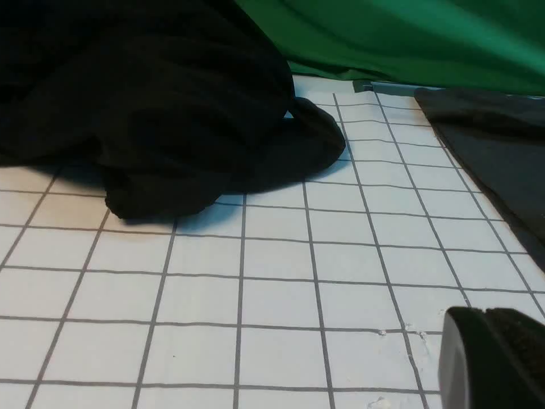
Tell me which of the point at 529,188 and the point at 271,337 is more distant from the lens.
Answer: point at 529,188
Tell me which of the point at 361,321 and the point at 320,129 is more distant from the lens.
Answer: point at 320,129
Tell me which of the point at 291,133 and the point at 482,264 is more distant from the lens.
Answer: point at 291,133
Between the point at 361,321 and the point at 482,264, what's the distance? Report lengths in meters. Number only.
Answer: 0.112
how far apart the point at 271,337 and the point at 291,133
Report lengths in meters. Number only.
Answer: 0.209
